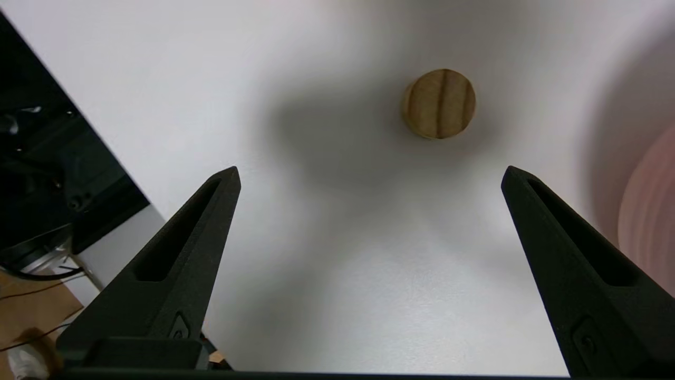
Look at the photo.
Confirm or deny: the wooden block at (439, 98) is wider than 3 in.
No.
